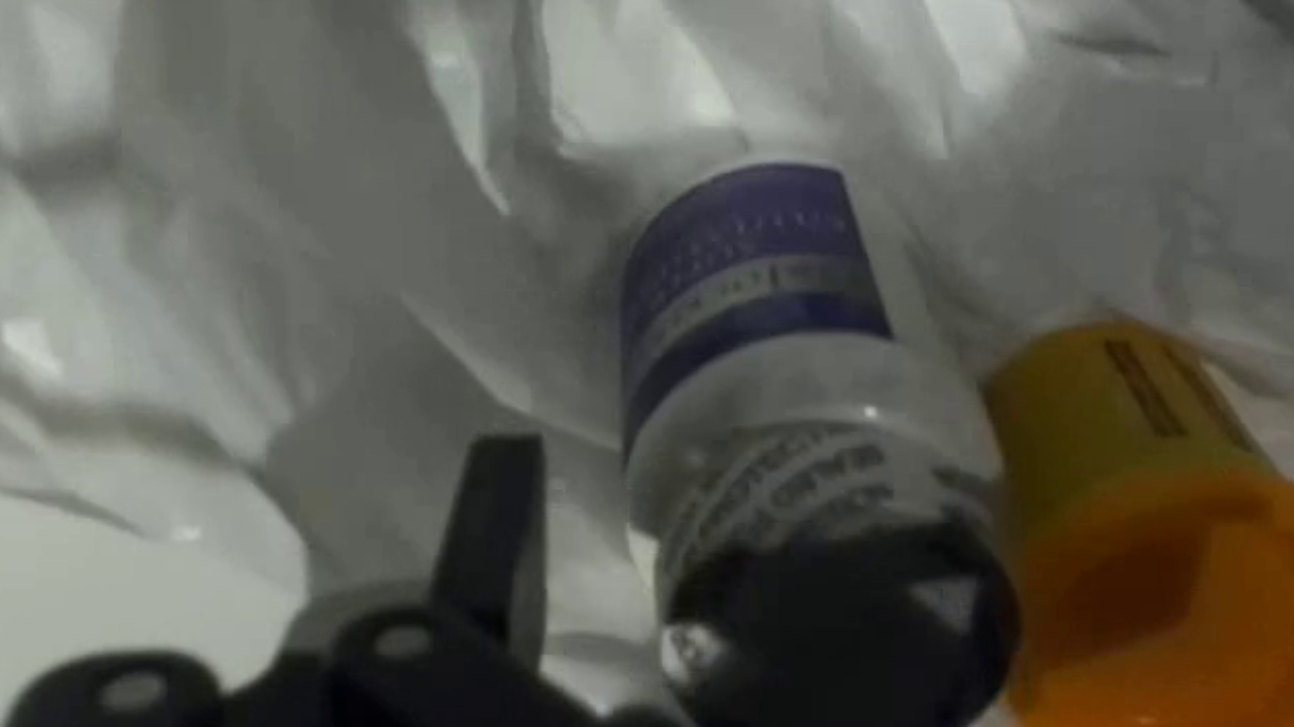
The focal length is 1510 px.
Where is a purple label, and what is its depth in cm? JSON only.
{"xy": [766, 298], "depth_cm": 18.3}
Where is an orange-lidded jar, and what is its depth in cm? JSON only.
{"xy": [1179, 628], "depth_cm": 20.2}
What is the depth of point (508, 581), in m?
0.127
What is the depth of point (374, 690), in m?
0.109
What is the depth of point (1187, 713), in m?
0.208
